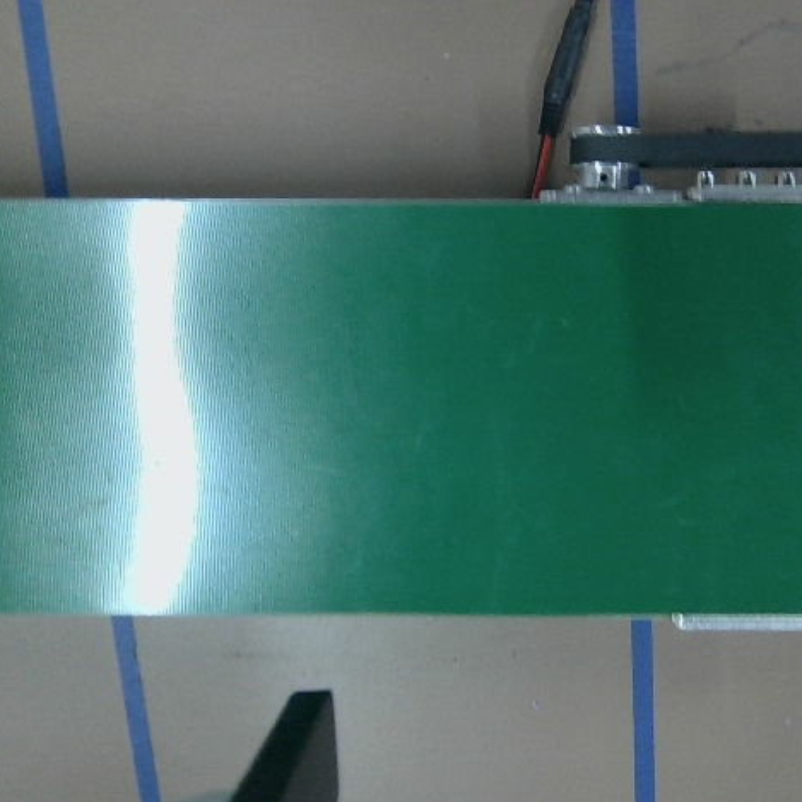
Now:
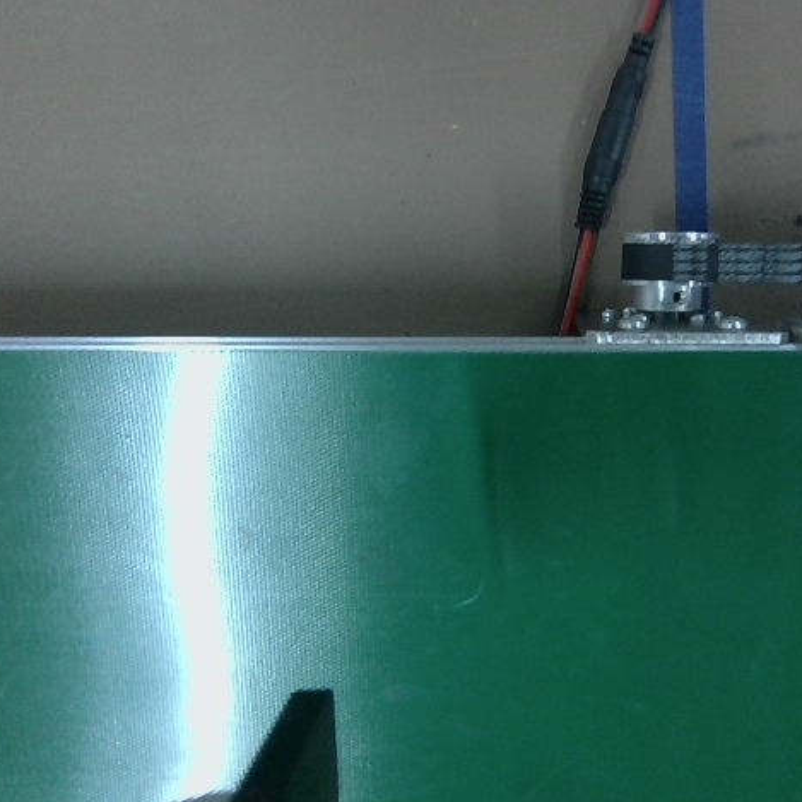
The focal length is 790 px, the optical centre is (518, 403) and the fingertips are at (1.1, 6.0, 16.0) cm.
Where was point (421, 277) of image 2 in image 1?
[422, 171]
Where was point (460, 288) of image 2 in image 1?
[452, 179]
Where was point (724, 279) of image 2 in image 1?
[642, 160]
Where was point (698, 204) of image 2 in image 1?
[631, 117]
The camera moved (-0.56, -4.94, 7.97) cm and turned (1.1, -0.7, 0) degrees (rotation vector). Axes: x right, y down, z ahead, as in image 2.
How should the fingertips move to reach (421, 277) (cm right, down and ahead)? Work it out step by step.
In image 1: (422, 171)
Lens distortion: small
With the camera's turn undone = (422, 171) rotated by (-1.1, 0.7, 0) degrees = (432, 188)
Parallax in y = 188 - 277 = -89 px
Pixels from centre = 188 - 403 = -215 px
Depth = (focal length * move down - pixels from centre * move ahead) / parallax = (790 * (-4.94) - (-215) * 7.97) / (-89) = (-3902.6 - (-1713.55)) / (-89) = -2189.05 / (-89) = 24.6 cm
Right of the camera = (x - centre x) * depth / focal length = (421 - 518) * 24.6 / 790 = -3.0 cm
Down from the camera = (y - centre y) * depth / focal length = (277 - 403) * 24.6 / 790 = -3.9 cm
From the fingertips = (right, down, depth) - fingertips = (-3.0, -3.9, 24.6) - (1.1, 6.0, 16.0) = (-4.1, -9.9, 8.6) cm
Would the fingertips close on that exact spot? no
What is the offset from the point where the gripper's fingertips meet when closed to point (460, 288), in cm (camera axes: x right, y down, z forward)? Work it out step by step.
In image 1: (452, 179)
Lens distortion: small
With the camera's turn undone = (452, 179) rotated by (-1.1, 0.7, 0) degrees = (462, 196)
Parallax in y = 196 - 288 = -92 px
Pixels from centre = 196 - 403 = -207 px
Depth = (focal length * move down - pixels from centre * move ahead) / parallax = (790 * (-4.94) - (-207) * 7.97) / (-92) = (-3902.6 - (-1649.79)) / (-92) = -2252.81 / (-92) = 24.5 cm
Right of the camera = (x - centre x) * depth / focal length = (460 - 518) * 24.5 / 790 = -1.8 cm
Down from the camera = (y - centre y) * depth / focal length = (288 - 403) * 24.5 / 790 = -3.6 cm
From the fingertips = (right, down, depth) - fingertips = (-1.8, -3.6, 24.5) - (1.1, 6.0, 16.0) = (-2.9, -9.6, 8.5) cm
Would the fingertips close on that exact spot? no
